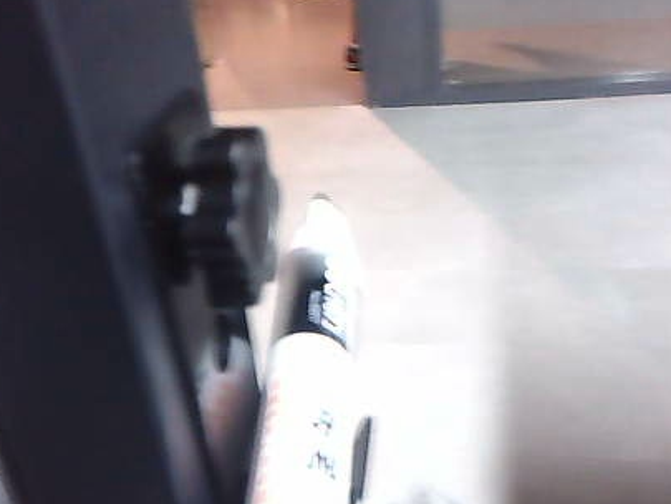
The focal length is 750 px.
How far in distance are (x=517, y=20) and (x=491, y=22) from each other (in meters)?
0.09

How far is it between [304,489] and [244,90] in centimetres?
305.4

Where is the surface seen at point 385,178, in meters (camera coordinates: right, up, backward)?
(0.155, 0.230, -2.345)

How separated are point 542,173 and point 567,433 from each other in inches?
44.77

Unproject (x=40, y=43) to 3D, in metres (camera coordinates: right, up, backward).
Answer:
(-0.028, 0.020, -0.073)

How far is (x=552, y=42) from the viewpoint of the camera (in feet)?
9.00

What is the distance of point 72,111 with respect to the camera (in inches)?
3.00

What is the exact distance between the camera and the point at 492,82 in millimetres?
2827

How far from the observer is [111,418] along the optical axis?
0.311 ft

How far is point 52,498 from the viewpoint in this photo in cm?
10.5

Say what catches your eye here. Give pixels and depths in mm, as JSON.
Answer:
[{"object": "black knob", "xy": [211, 208], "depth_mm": 92}, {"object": "marker pen", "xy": [308, 407], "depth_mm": 125}]

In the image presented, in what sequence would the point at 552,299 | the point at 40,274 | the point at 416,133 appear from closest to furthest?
the point at 40,274, the point at 552,299, the point at 416,133

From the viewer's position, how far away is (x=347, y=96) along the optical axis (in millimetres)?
2902

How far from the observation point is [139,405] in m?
0.09

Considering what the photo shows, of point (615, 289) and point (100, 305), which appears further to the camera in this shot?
point (615, 289)

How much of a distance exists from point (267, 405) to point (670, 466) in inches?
50.44

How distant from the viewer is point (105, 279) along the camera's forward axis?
0.278 ft

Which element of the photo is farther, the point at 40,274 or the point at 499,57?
the point at 499,57
